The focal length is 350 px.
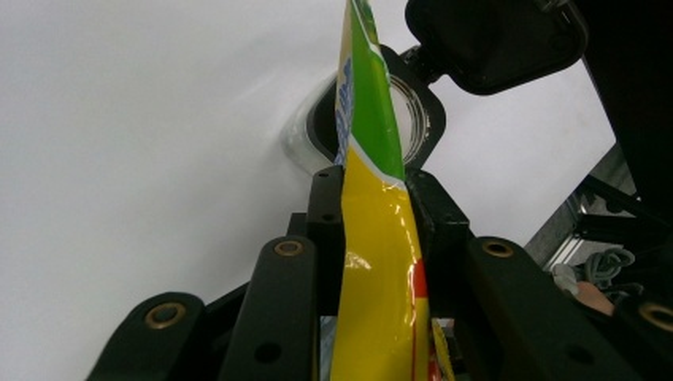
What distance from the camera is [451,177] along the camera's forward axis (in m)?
0.321

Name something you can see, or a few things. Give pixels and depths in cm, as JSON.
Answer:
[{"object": "yellow-green packet", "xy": [381, 262], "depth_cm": 7.6}]

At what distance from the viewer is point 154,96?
0.750ft

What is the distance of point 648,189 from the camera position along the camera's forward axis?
118.0 cm

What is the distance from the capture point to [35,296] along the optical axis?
0.675ft

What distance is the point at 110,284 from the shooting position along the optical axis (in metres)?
0.221

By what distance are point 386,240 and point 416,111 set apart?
0.500 feet

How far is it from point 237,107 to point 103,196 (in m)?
0.104

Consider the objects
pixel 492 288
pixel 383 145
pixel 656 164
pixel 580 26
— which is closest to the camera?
pixel 492 288

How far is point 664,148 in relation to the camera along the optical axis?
1.082 m

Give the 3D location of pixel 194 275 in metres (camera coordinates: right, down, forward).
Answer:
(-0.099, 0.059, 0.240)

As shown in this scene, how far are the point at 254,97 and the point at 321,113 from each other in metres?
0.086

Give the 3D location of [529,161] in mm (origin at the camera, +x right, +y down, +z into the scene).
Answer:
(201, -31, 357)

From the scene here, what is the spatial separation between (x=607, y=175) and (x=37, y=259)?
65.38 inches

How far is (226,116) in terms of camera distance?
24.6 centimetres

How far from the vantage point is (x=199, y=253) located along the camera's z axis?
241mm

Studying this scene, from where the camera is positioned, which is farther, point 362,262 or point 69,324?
point 69,324

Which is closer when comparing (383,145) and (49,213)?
(383,145)
